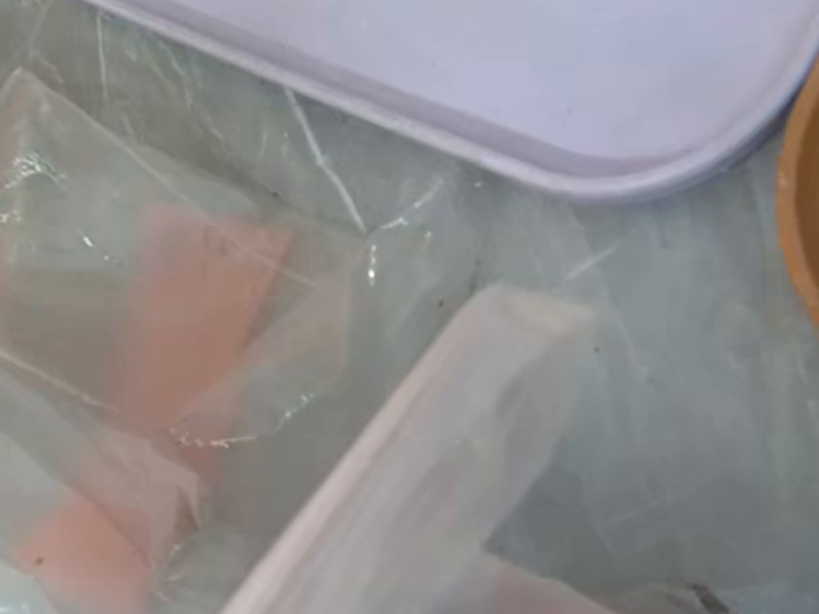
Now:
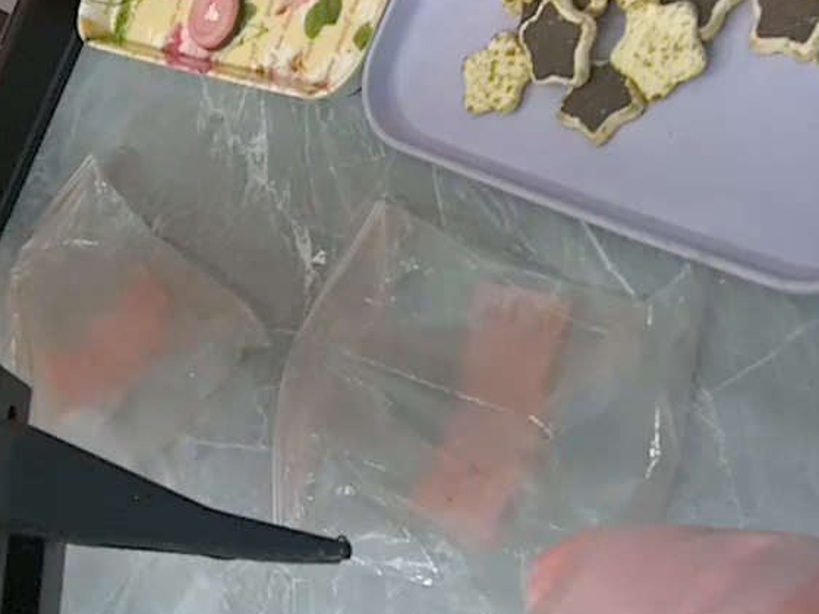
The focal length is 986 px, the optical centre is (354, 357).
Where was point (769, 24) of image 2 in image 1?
out of view
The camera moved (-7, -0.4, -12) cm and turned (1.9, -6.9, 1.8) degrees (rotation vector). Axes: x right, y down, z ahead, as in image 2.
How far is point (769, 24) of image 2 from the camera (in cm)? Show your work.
Same point in image 1: out of view, so can't triangulate
Depth ≈ 31.4 cm
